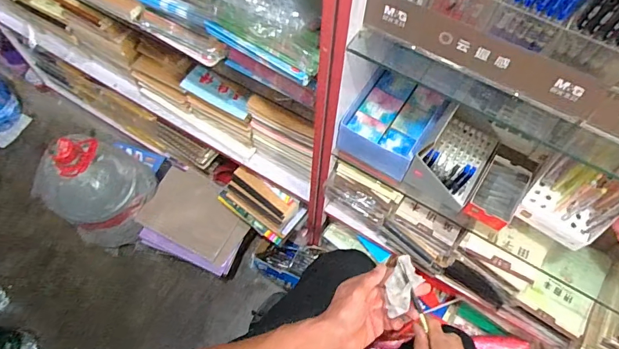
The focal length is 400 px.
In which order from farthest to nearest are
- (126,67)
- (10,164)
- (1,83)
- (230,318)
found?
(10,164)
(1,83)
(230,318)
(126,67)

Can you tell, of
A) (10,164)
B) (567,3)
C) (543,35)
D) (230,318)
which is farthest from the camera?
(10,164)

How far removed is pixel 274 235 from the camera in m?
1.095

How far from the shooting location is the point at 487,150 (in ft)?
2.412

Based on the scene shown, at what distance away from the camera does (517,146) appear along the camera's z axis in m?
0.746

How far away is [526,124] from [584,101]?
0.250 feet

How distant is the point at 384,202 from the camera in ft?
2.621

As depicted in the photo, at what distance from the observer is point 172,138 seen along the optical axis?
127.3 centimetres

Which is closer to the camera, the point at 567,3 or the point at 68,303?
the point at 567,3

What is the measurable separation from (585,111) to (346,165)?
43.5cm

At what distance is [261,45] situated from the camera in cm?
63.3

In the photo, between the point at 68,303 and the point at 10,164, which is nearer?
the point at 68,303

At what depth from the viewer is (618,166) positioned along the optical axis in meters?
0.597

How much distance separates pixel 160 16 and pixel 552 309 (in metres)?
0.932

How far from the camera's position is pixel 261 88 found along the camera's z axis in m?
0.788

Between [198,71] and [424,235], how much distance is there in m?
0.629

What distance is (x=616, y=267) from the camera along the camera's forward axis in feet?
2.552

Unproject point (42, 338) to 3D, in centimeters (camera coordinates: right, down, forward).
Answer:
(-84.8, 52.2, 123.9)

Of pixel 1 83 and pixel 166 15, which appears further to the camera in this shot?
pixel 1 83

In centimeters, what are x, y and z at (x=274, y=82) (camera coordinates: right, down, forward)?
(-6.3, -16.4, 73.7)

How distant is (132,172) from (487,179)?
35.79 inches

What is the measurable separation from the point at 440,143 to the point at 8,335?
4.210 ft

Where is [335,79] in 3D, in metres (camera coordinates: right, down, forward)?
(0.037, -0.136, 0.587)
